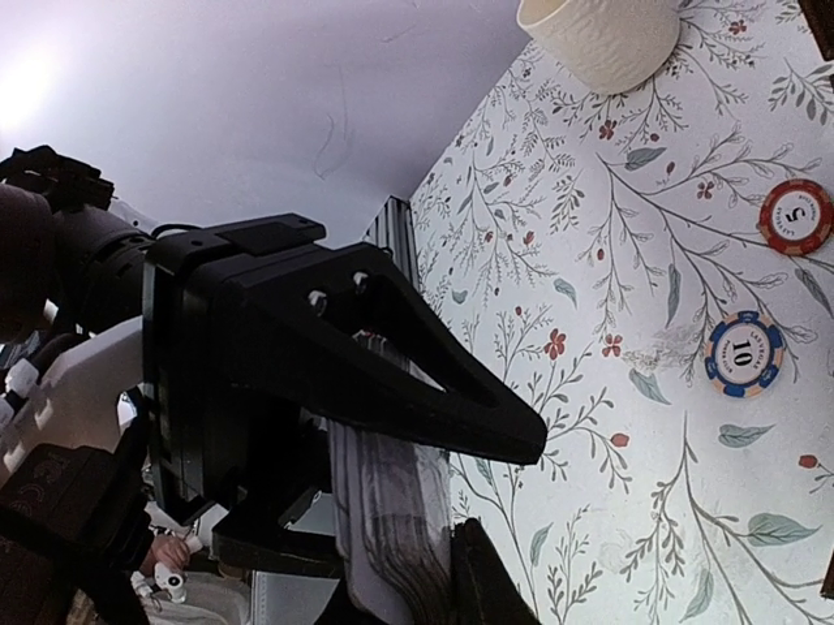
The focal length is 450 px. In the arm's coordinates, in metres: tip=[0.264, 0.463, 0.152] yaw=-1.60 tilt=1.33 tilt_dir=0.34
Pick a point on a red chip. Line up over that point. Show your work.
Red chip: at (798, 211)
Going straight down, the gripper lands at: (690, 535)
Error right in the image ≈ 0.112 m
Error up in the image ≈ 0.108 m
Image right, in the arm's axes = (cos(yaw), sin(yaw)) = (cos(-1.60), sin(-1.60)) = (-0.029, -1.000)
Image up, in the arm's axes = (-sin(yaw), cos(yaw)) = (1.000, -0.029)
Move = error right * image right + error up * image up = 0.112 * (-0.029, -1.000) + 0.108 * (1.000, -0.029) = (0.105, -0.115) m
Target = tip + move = (0.264, 0.463) + (0.105, -0.115) = (0.369, 0.348) m
Length of the move = sqrt(0.105^2 + (-0.115)^2) = 0.156 m
Lined up already (within 0.02 m)? 0.156 >= 0.02, so no
